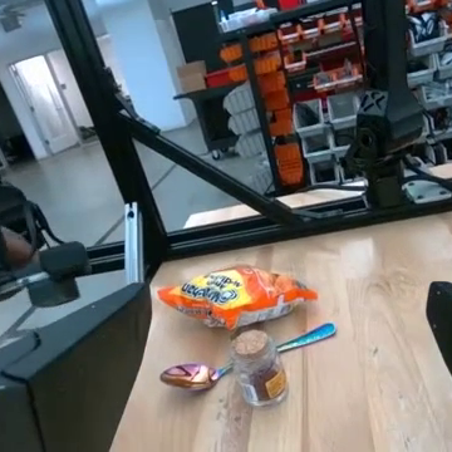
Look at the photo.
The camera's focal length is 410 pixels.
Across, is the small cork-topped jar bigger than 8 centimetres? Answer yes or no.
no
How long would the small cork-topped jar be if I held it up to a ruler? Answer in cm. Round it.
6
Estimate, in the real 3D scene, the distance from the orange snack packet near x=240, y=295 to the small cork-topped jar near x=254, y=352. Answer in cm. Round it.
9
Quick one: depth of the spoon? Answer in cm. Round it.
37
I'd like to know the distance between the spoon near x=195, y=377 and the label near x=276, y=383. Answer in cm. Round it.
8
